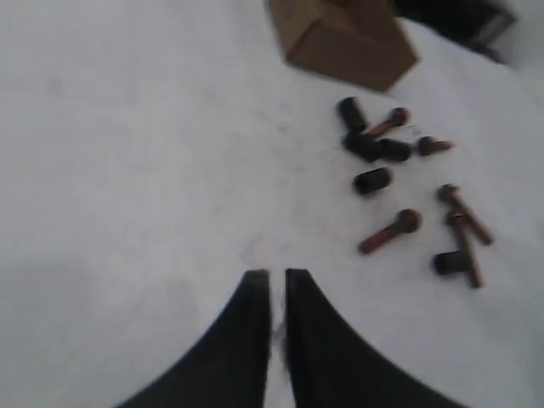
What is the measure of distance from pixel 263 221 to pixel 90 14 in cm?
25.6

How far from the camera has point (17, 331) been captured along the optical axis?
0.633 feet

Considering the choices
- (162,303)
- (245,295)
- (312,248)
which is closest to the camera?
(245,295)

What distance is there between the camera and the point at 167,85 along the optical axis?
15.16 inches

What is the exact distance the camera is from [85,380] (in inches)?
7.70

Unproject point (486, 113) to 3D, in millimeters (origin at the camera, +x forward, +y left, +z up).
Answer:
(788, -398, 135)

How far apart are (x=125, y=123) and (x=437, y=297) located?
1.046ft

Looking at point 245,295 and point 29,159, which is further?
point 29,159

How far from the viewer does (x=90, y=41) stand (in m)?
0.367

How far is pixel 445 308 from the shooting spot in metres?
0.397

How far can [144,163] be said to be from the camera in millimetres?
304

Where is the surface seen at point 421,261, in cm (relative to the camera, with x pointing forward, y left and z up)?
(42.8, -15.1, -7.7)

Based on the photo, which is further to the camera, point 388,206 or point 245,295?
point 388,206

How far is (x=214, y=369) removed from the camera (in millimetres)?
73

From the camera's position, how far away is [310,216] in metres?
0.374

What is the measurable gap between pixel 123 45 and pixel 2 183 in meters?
0.200

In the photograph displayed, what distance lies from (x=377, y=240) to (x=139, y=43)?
0.290m

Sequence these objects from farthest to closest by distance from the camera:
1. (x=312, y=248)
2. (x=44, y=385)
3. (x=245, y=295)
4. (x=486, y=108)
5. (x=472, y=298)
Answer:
(x=486, y=108) > (x=472, y=298) > (x=312, y=248) > (x=44, y=385) > (x=245, y=295)

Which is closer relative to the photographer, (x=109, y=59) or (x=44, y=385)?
(x=44, y=385)

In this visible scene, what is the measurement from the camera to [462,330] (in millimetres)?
388

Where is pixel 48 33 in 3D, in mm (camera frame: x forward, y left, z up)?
(343, 181, 123)

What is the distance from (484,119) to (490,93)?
0.277 ft

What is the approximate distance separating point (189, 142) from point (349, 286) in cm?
17.6
